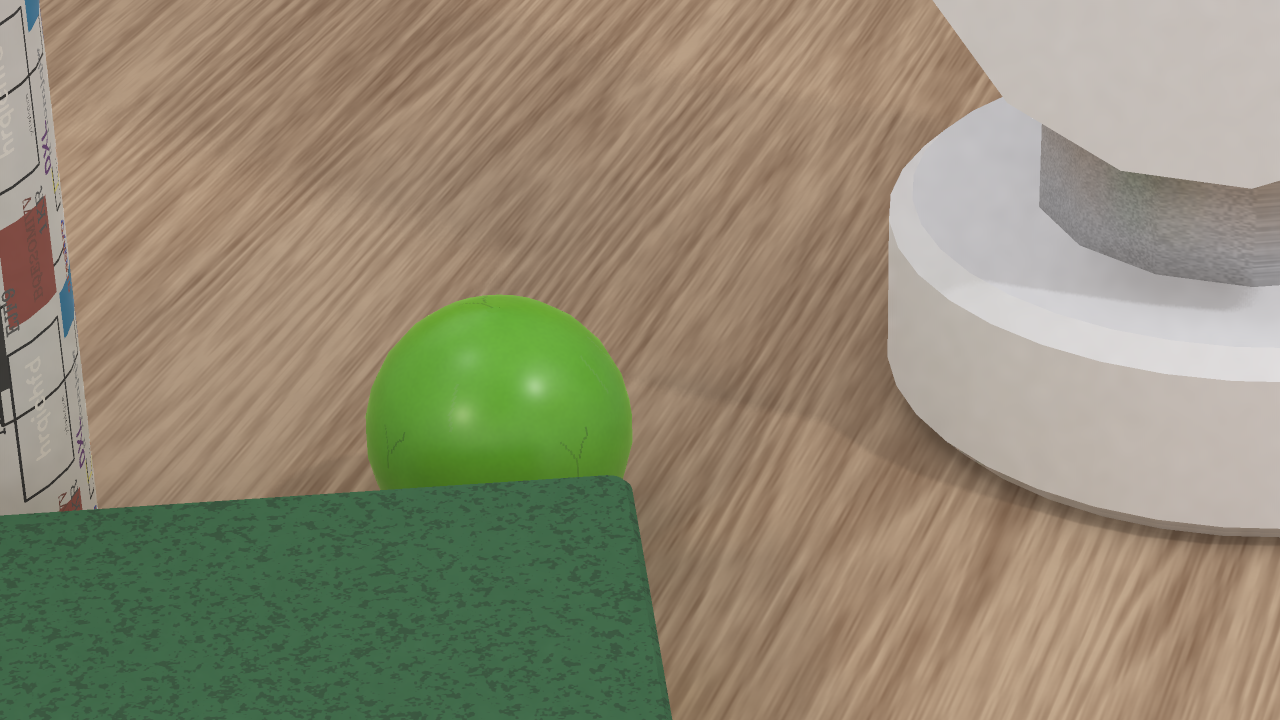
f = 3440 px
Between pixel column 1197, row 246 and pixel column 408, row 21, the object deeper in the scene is pixel column 408, row 21.
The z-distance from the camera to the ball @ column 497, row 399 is 21.1 inches.
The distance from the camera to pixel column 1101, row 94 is 21.3 inches.
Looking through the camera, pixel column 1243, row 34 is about 20.8 inches away.
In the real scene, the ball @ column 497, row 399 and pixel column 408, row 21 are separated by 9.7 inches, point to point.
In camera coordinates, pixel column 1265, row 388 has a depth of 21.5 inches.
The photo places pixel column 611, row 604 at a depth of 19.1 inches.
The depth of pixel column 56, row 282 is 20.7 inches.
